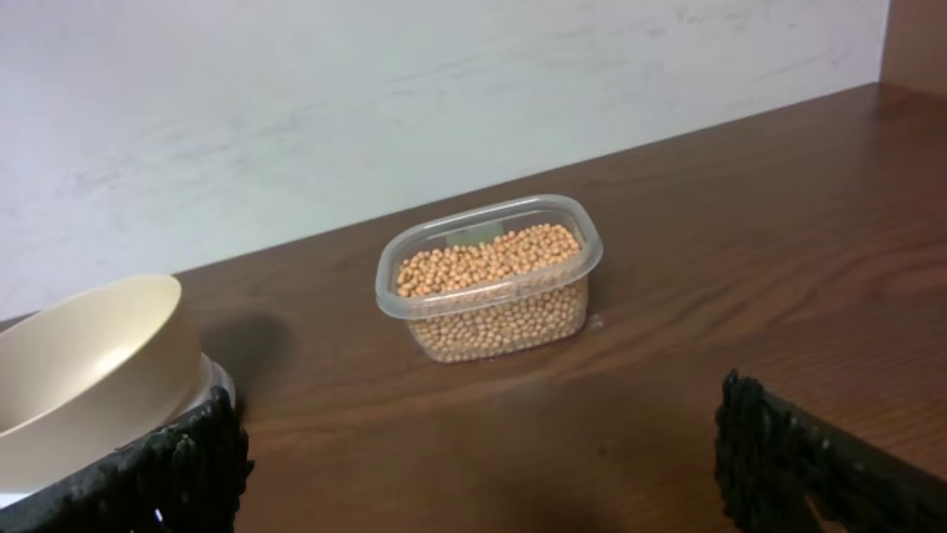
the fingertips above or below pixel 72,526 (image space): above
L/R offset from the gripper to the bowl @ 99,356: left by 30 cm
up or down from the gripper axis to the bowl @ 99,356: down
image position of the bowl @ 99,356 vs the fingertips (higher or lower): higher
